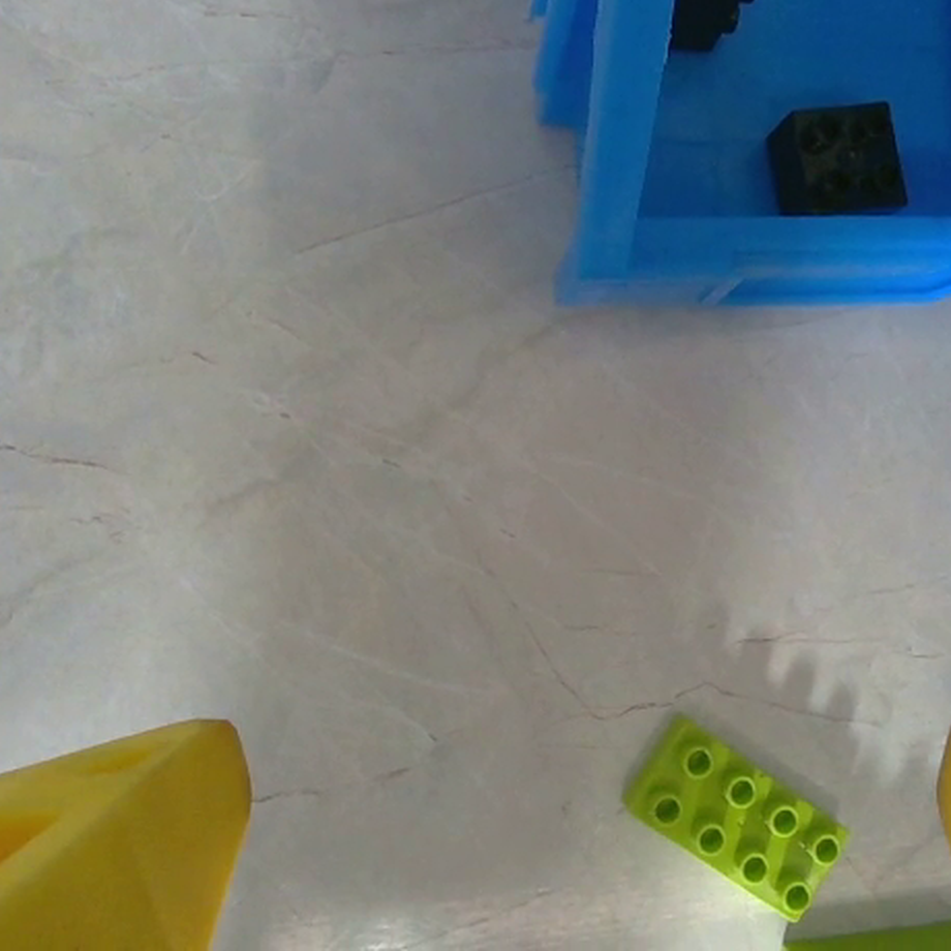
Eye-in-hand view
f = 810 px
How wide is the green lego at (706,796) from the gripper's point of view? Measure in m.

0.030

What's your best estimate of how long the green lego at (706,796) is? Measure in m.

0.065

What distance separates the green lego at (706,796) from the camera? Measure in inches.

9.3

